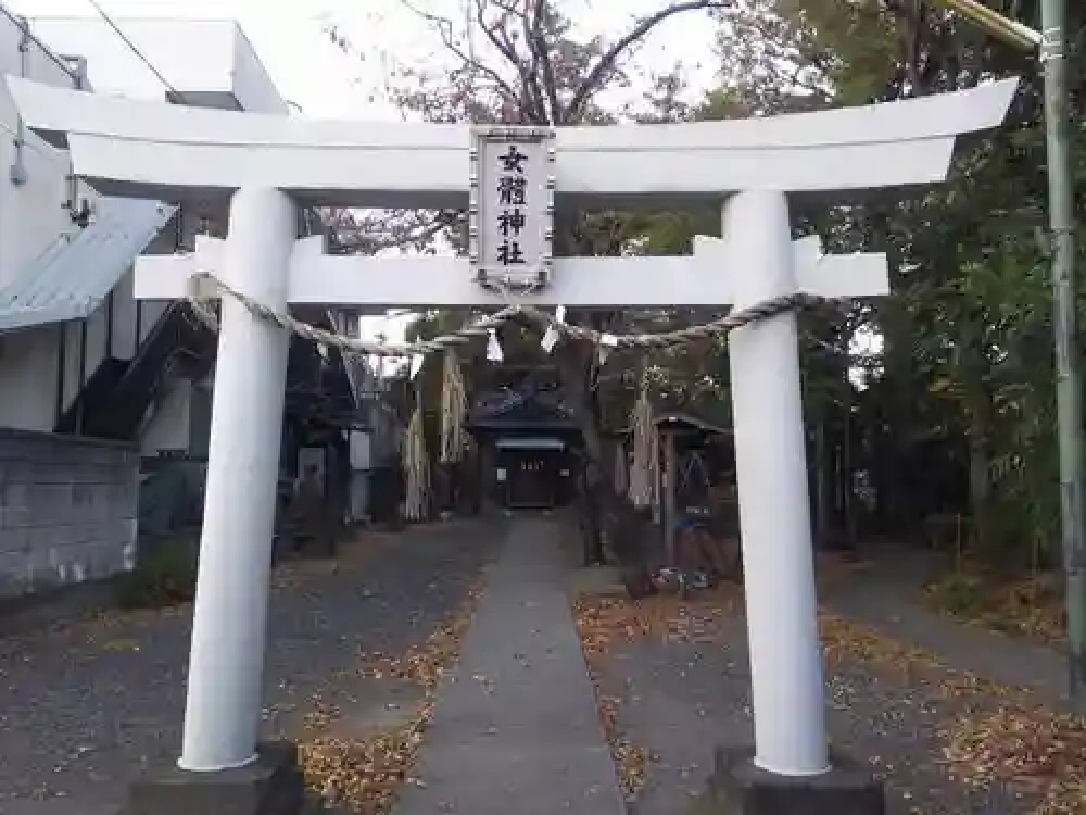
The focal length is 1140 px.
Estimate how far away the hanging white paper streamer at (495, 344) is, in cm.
546.1
